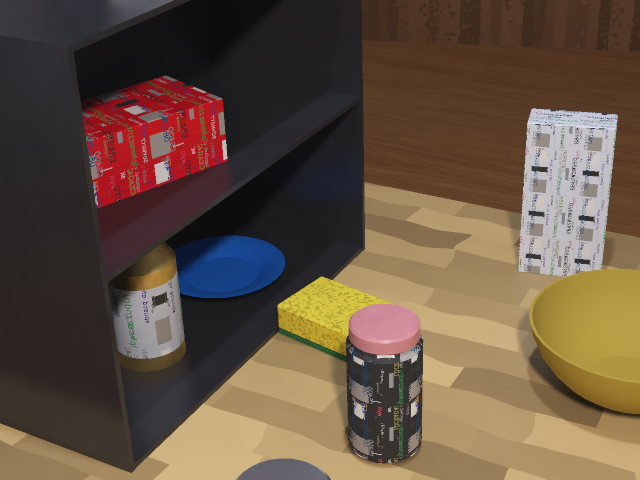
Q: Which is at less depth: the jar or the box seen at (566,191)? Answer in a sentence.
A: The jar is closest.
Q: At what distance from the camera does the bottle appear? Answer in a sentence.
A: It's about 1.000 m away.
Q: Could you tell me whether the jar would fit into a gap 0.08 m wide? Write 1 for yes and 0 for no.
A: 1
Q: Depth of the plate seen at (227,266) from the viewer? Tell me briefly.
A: Roughly 1.200 m from the viewpoint.
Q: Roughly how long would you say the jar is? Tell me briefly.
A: Estimated 0.136 m.
